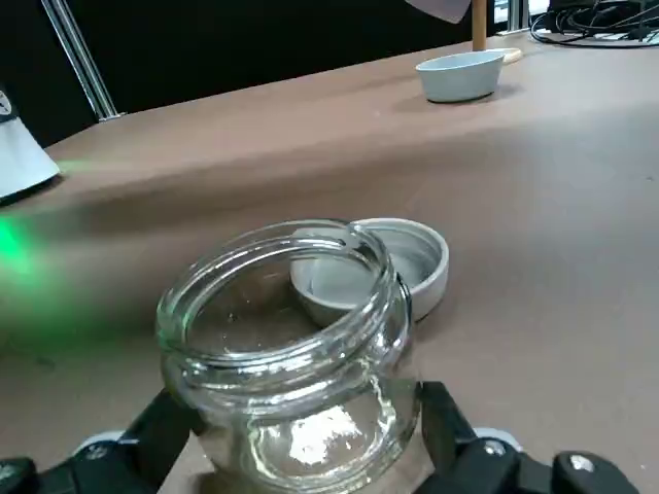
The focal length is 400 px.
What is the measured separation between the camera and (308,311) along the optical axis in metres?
0.19

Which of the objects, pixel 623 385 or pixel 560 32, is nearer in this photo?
pixel 623 385

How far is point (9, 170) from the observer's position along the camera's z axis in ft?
1.71

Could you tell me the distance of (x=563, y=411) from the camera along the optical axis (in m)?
0.14

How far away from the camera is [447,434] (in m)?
0.11

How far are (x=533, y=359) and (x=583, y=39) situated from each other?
848mm

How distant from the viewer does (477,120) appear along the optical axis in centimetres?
46.1

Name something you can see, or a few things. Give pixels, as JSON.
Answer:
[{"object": "transparent spice bottle", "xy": [286, 363]}]

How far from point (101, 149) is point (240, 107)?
28.9 cm

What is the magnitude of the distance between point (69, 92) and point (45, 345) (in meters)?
1.04

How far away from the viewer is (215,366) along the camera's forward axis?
112mm

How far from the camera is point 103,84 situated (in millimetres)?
1099

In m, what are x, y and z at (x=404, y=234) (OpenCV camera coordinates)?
(0.043, -0.009, 0.233)

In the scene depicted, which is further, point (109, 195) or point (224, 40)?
point (224, 40)

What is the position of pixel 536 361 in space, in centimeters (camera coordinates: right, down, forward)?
(8.5, 4.7, 16.3)

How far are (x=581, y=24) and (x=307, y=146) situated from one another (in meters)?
0.72

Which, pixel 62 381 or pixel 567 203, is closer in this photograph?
pixel 62 381

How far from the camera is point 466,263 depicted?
0.23 m
